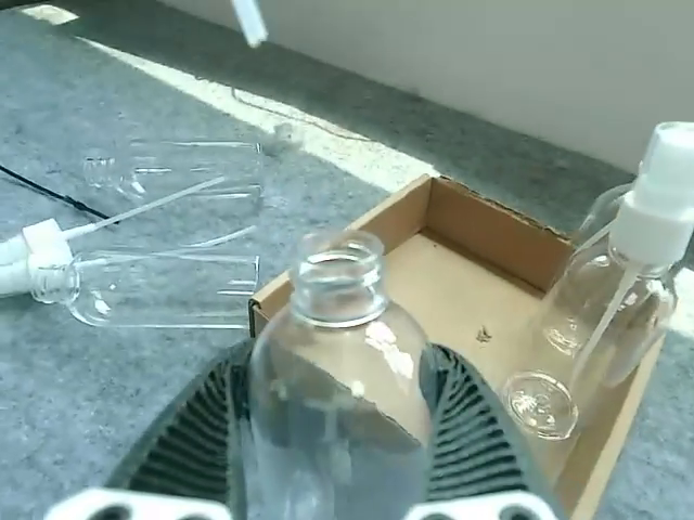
[INFO] sensor-to-box at (455, 265) distance: 302 millimeters
[INFO] camera-to-surface at (236, 95) distance: 448 millimeters
[INFO] distance from camera to the surface at (434, 332): 264 millimeters
[INFO] sensor-to-surface at (106, 43) distance: 505 millimeters
[INFO] camera range to the surface at (33, 145): 360 millimeters
